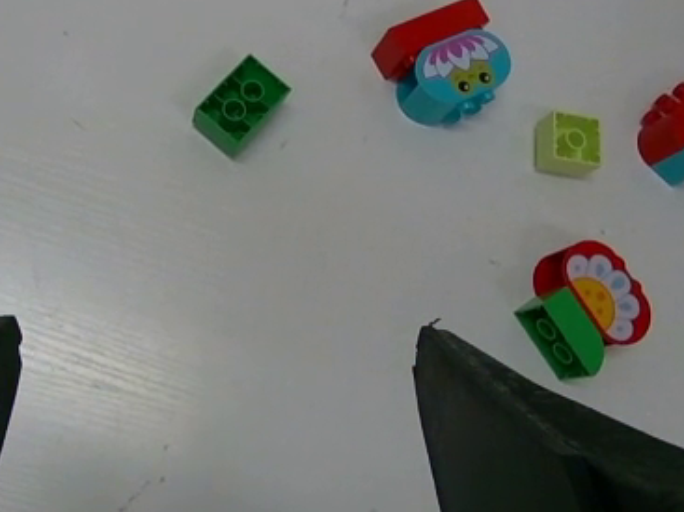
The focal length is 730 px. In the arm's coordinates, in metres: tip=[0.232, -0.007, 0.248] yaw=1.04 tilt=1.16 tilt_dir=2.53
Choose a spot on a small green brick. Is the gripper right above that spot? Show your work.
Small green brick: pixel (248, 97)
Going straight down, the gripper lands at: (146, 410)
Error right in the image ≈ 0.049 m
Error up in the image ≈ 0.174 m
Image right, in the arm's axes = (cos(yaw), sin(yaw)) = (cos(1.04), sin(1.04)) = (0.506, 0.862)
Image up, in the arm's axes = (-sin(yaw), cos(yaw)) = (-0.862, 0.506)
Move = error right * image right + error up * image up = 0.049 * (0.506, 0.862) + 0.174 * (-0.862, 0.506) = (-0.125, 0.130) m
New position = tip + move = (0.232, -0.007) + (-0.125, 0.130) = (0.107, 0.123) m
Distance to move = sqrt((-0.125)^2 + 0.130^2) = 0.180 m
Lined up (within 0.02 m)? 0.180 >= 0.02, so no
